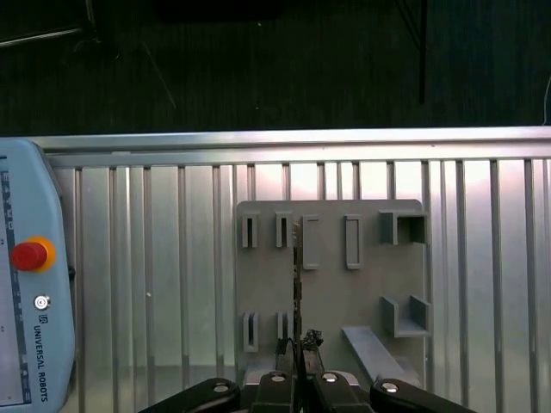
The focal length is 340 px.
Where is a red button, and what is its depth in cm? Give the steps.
Location: (29, 255)
Edges: (29, 242), (29, 270)
Apparent size = 270 - 242 = 28 px
Physical size: about 2.8 cm
Distance from the camera = focal length * physical size / apparent size = 340 * 2.8 / 28 = 34.0 cm
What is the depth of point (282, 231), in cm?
36.5
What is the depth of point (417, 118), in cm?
118.8
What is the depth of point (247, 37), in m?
1.185
